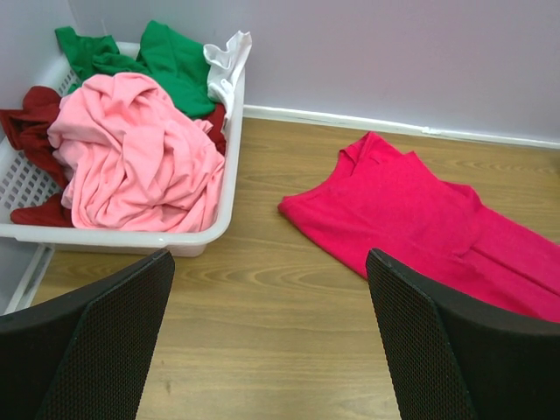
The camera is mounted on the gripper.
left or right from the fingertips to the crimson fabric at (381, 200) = right
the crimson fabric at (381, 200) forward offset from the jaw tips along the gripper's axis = 27 centimeters
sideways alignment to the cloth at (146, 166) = left 14 centimeters
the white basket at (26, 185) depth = 40 centimeters
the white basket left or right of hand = left
